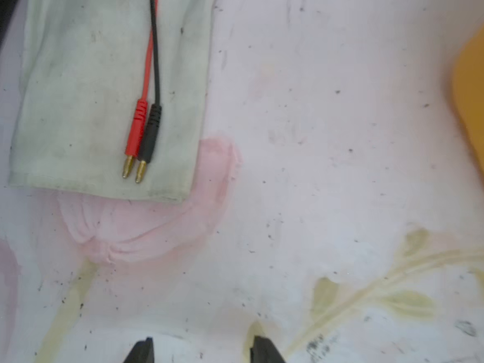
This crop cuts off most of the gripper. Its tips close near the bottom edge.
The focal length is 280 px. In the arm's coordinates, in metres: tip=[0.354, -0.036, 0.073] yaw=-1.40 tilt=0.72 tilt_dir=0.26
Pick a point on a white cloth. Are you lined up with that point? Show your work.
White cloth: pixel (88, 10)
Spot straight below the gripper: (212, 326)
Gap right in the image ≈ -0.070 m
Gap up in the image ≈ 0.170 m
Image right, in the arm's axes = (cos(yaw), sin(yaw)) = (cos(-1.40), sin(-1.40)) = (0.170, -0.985)
Image up, in the arm's axes = (-sin(yaw), cos(yaw)) = (0.985, 0.170)
Move = gap right · image right + gap up · image up = -0.070 · (0.170, -0.985) + 0.170 · (0.985, 0.170) = (0.156, 0.098) m
Goal = tip + move = (0.354, -0.036) + (0.156, 0.098) = (0.510, 0.062) m
Length of the move = √(0.156² + 0.098²) = 0.184 m
Lined up (within 0.02 m)? 0.184 ≥ 0.02, so no
